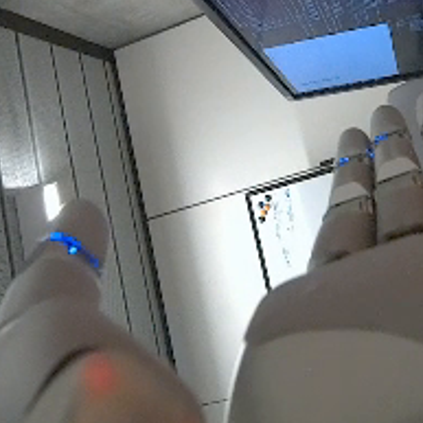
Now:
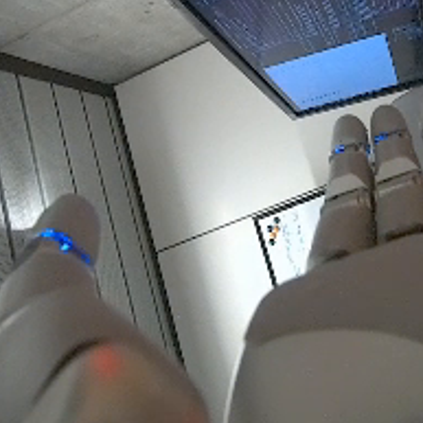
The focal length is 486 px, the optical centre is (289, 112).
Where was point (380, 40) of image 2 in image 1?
[383, 29]
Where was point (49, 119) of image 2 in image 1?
[46, 80]
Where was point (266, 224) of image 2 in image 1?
[257, 201]
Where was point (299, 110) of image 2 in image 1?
[297, 93]
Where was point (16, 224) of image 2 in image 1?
[8, 182]
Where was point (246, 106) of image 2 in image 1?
[244, 81]
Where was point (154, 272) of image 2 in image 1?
[143, 238]
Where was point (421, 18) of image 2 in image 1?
out of view
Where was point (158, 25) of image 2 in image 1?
out of view
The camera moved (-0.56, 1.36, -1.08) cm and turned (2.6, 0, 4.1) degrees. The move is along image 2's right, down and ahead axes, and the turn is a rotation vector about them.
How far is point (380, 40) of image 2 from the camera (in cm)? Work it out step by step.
In image 1: (383, 29)
Lens distortion: small, but non-square pixels can throw off triangulation
Depth by eye ≈ 92.3 cm
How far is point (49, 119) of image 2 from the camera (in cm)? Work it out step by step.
In image 1: (46, 80)
Lens distortion: small
With the camera's turn undone = (46, 80) rotated by (-2.6, 0, -4.1) degrees = (45, 120)
Shift in x = 45 - 49 = -4 px, too small to triangulate
Depth by eye ≈ 209.1 cm
